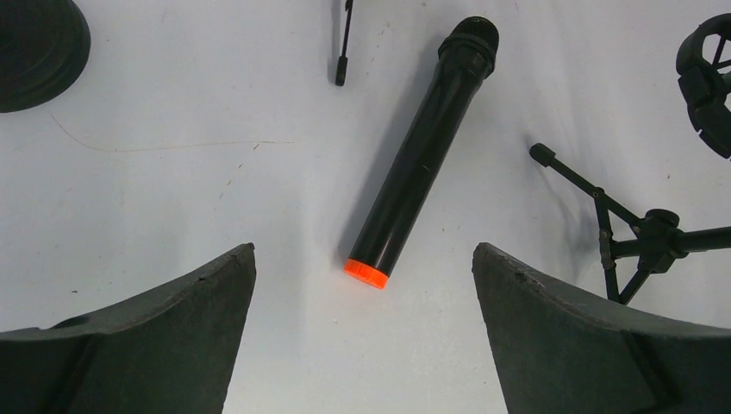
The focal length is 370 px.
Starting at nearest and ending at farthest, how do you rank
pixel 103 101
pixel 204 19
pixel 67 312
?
pixel 67 312, pixel 103 101, pixel 204 19

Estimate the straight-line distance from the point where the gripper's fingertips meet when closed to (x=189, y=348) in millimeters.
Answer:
73

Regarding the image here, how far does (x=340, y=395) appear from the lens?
26.1 centimetres

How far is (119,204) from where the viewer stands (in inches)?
9.99

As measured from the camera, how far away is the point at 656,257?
276 mm

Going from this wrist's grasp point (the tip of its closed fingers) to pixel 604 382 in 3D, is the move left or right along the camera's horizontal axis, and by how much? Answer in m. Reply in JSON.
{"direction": "right", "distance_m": 0.045}

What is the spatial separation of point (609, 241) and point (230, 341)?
0.323 meters

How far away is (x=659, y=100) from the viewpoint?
0.403 m

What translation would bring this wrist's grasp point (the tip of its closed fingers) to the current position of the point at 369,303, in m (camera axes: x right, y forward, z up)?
(0.003, 0.131, -0.053)

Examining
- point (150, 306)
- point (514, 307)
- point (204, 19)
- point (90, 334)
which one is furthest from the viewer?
point (204, 19)

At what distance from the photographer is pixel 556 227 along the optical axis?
335mm

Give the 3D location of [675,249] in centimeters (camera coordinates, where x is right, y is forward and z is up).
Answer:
(22.5, 26.9, -3.1)

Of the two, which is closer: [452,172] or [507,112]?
[452,172]

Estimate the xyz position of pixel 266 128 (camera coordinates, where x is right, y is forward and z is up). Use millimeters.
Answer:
(-79, 290, 62)

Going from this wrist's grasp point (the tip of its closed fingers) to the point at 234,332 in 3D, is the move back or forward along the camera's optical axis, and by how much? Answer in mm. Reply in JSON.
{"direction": "back", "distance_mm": 25}

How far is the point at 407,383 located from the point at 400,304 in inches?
2.26

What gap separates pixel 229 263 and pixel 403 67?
0.267 metres

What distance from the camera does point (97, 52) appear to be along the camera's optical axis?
0.893 ft

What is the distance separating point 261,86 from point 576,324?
0.283m

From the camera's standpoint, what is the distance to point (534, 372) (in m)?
0.096

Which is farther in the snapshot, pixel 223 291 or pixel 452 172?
pixel 452 172

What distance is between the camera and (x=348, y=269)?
0.852ft

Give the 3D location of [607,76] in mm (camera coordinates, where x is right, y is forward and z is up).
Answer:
(255, 392, 140)

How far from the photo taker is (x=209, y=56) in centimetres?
29.2

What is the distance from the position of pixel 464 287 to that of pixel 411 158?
0.114 meters

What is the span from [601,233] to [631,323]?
0.299m

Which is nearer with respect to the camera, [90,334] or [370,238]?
[90,334]
